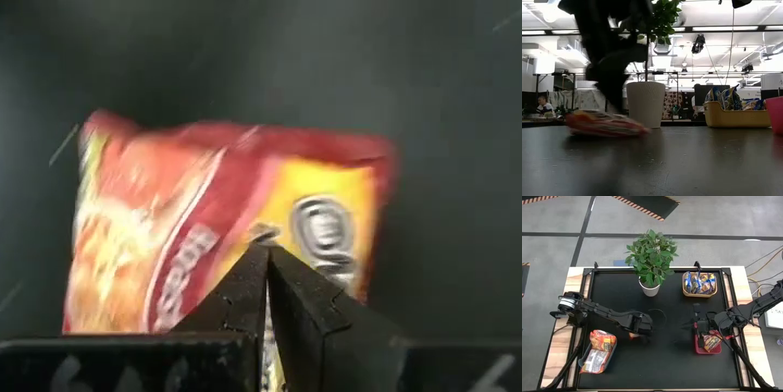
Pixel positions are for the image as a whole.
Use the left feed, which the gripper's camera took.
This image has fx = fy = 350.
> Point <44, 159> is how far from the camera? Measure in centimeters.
About 14.6 centimeters.
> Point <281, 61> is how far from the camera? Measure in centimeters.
About 14.1 centimeters.
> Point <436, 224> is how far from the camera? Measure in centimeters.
About 14.0 centimeters.
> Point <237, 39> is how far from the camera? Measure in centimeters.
About 14.2 centimeters.
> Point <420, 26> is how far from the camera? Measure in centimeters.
About 13.9 centimeters.
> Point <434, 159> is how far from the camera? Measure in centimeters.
About 13.9 centimeters.
